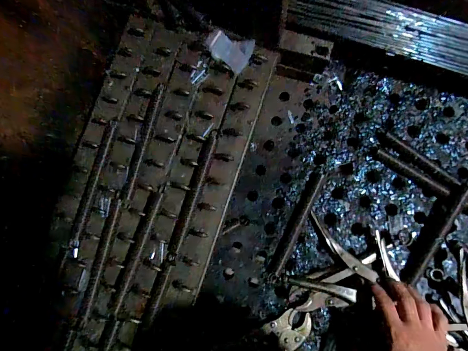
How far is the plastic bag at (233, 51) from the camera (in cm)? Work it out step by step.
Opposite edges: (205, 41), (251, 57)
Real span ≈ 8.4 cm
Apparent span = √((251 − 205)² + (57 − 41)²) = 49 px
Focal length ≈ 310 px
Depth = focal length × real span / apparent span = 310 × 8.4 / 49 = 53.1 cm
